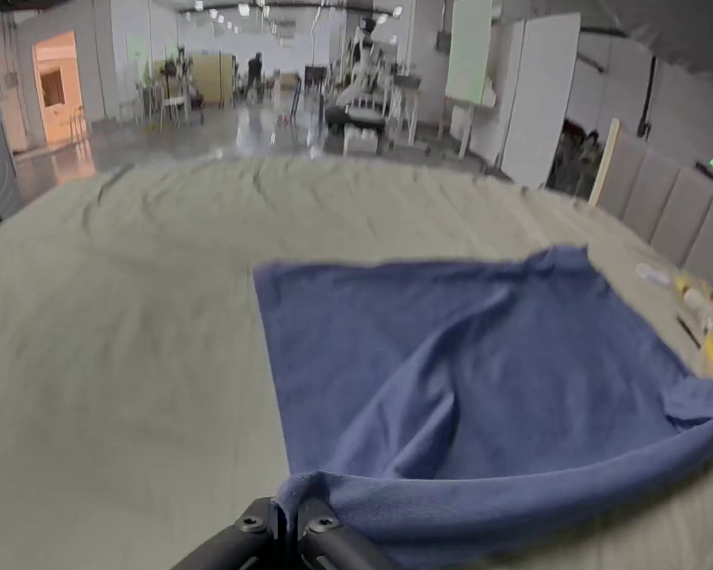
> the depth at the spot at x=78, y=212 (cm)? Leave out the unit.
58.3
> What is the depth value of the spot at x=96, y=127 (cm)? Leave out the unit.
499.8
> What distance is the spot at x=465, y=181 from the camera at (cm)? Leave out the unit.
100.8
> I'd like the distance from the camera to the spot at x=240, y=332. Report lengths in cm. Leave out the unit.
33.8
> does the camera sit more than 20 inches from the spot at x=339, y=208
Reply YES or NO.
YES
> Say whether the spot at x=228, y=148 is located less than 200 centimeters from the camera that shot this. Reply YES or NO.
NO
